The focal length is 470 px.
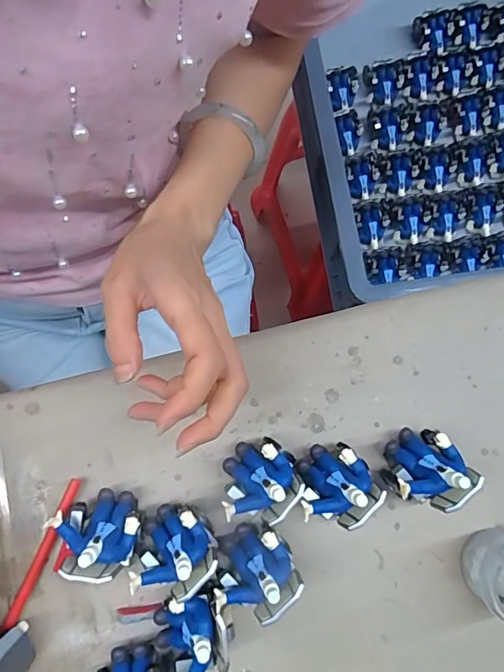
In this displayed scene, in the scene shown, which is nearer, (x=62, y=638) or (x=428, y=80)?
(x=62, y=638)

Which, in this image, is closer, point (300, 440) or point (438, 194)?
point (300, 440)

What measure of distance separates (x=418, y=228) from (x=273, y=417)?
1.280 feet

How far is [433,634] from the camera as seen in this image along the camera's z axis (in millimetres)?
320

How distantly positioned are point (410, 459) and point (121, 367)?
202 mm

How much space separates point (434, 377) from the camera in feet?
1.174

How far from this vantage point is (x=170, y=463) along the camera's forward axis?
0.341 m

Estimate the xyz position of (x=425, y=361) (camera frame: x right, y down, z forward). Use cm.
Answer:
(13.2, 2.0, 35.9)

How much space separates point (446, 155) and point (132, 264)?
1.705 ft

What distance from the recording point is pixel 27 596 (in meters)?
0.320

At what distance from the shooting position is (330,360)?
358mm

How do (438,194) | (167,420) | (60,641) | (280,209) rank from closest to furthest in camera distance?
(167,420), (60,641), (438,194), (280,209)

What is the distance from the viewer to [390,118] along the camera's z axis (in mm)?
635

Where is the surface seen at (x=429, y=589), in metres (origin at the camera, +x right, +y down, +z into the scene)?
(0.124, 0.178, 0.329)

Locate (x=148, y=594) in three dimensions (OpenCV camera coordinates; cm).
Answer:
(-7.1, 17.9, 32.4)

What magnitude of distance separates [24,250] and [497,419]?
0.363 m

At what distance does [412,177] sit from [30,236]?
1.636 feet

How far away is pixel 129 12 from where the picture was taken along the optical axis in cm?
20.2

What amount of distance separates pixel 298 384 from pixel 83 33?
249 millimetres

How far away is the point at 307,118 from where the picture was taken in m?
0.628

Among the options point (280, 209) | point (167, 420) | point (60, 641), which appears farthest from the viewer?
point (280, 209)

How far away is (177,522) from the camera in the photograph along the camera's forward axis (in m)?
0.307

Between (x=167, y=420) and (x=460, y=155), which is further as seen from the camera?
(x=460, y=155)
